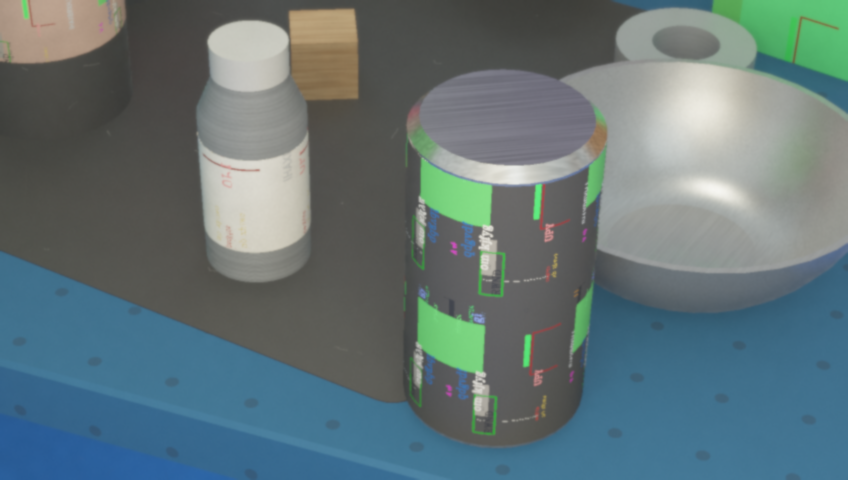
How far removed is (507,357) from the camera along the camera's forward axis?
0.578m

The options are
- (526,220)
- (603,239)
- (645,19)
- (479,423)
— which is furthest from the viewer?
(645,19)

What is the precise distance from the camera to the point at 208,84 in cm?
64.9

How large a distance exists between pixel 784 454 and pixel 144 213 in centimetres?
28.3

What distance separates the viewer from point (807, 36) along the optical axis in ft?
2.664

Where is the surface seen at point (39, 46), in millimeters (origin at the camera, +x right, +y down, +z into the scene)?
(-165, -83, 733)

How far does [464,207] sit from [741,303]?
0.145 meters

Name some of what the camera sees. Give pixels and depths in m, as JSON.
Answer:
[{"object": "can", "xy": [500, 255], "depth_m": 0.552}, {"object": "bottle", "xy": [254, 156], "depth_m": 0.647}]

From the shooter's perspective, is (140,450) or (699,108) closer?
(140,450)

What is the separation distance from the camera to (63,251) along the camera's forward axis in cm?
69.7

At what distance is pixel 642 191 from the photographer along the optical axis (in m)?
0.728

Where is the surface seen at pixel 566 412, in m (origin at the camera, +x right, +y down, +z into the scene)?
(0.051, 0.062, 0.609)

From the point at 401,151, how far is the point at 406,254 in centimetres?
17.9

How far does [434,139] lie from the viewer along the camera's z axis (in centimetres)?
54.7

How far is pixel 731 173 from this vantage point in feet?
2.388

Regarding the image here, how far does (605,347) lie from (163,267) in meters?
0.181

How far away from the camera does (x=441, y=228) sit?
1.821 feet

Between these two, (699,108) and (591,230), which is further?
(699,108)
